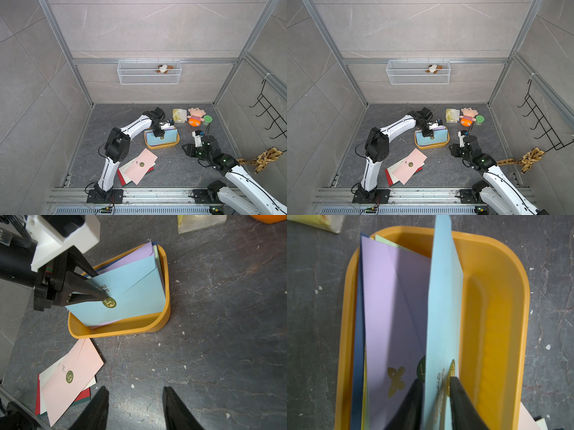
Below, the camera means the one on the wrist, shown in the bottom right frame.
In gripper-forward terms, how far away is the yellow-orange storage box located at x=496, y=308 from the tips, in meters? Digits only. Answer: 0.069
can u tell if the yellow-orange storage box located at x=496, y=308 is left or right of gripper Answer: right
